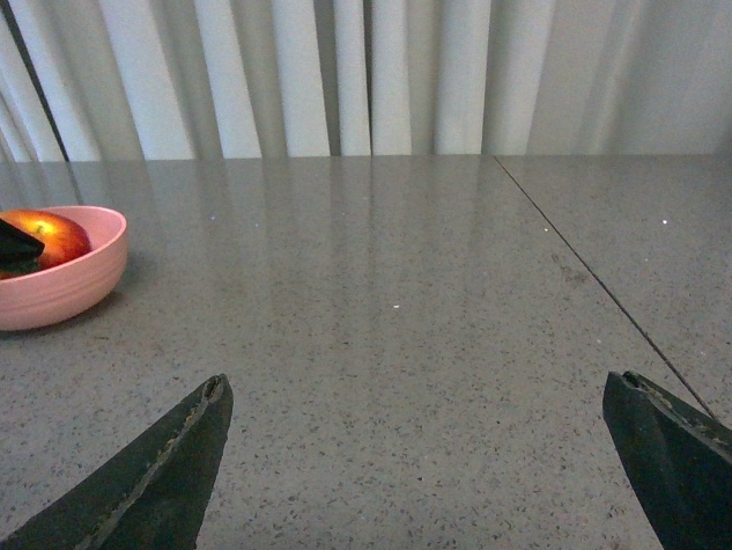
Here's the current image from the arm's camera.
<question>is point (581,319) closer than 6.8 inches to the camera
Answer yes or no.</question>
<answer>No.</answer>
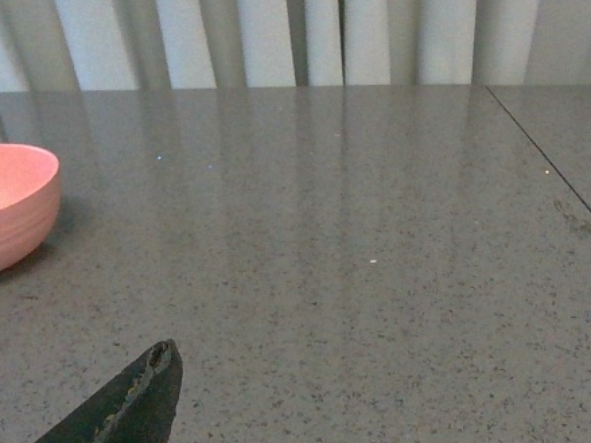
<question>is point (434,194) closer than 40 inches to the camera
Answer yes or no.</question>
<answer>Yes.</answer>
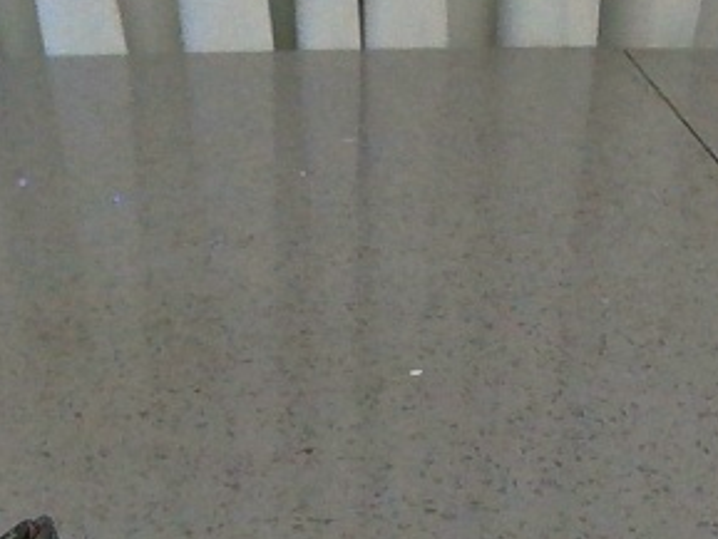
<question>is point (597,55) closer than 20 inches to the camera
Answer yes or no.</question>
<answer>No.</answer>
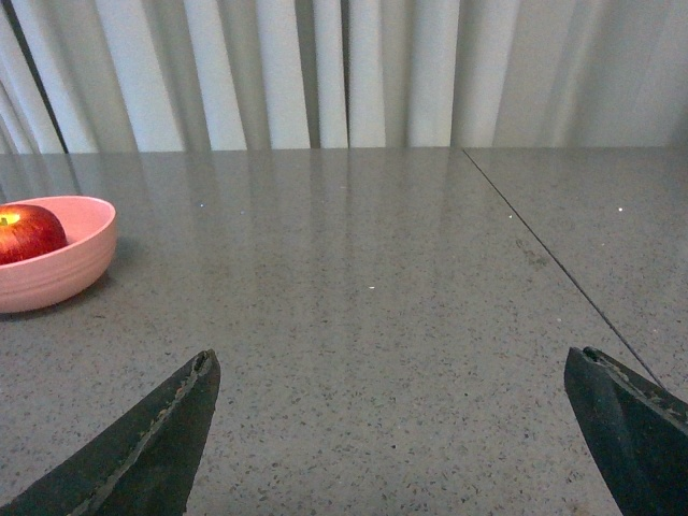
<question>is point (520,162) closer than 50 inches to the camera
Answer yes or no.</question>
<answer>Yes.</answer>
